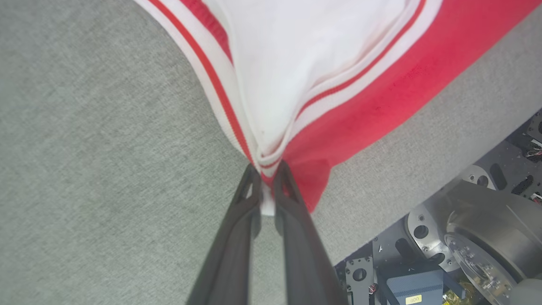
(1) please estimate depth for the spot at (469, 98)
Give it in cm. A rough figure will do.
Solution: 15 cm.
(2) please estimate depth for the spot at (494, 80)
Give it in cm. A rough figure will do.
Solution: 15 cm.
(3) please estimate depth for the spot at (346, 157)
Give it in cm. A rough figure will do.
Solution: 14 cm.
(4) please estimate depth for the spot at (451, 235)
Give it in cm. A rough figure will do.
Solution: 36 cm.
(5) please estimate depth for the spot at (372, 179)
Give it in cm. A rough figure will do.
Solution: 15 cm.
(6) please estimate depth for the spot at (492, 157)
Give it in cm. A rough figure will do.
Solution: 38 cm.
